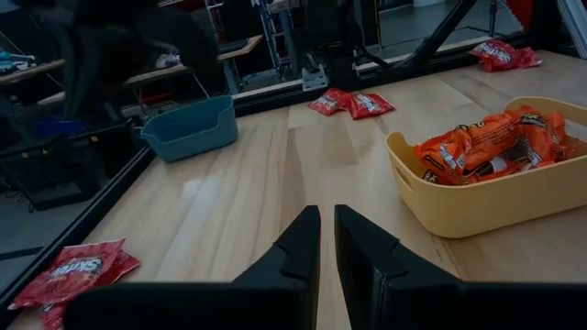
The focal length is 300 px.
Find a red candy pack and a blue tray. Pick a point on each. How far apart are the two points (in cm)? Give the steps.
Red candy pack: pixel (331, 102), depth ≈ 52.5 cm
Blue tray: pixel (171, 132), depth ≈ 54.5 cm
Offset across the image ≈ 29.5 cm
Depth offset = 54.5 − 52.5 = 2.0 cm
Total distance = √(offset across the image² + depth offset²) = √(29.5² + 2.0²) = 29.6 cm
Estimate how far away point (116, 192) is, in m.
0.431
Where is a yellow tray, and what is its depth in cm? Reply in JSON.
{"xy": [459, 211], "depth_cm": 20.7}
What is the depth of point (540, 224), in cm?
22.4
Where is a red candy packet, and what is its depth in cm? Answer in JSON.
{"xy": [84, 261], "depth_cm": 28.9}
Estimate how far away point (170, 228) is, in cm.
33.5
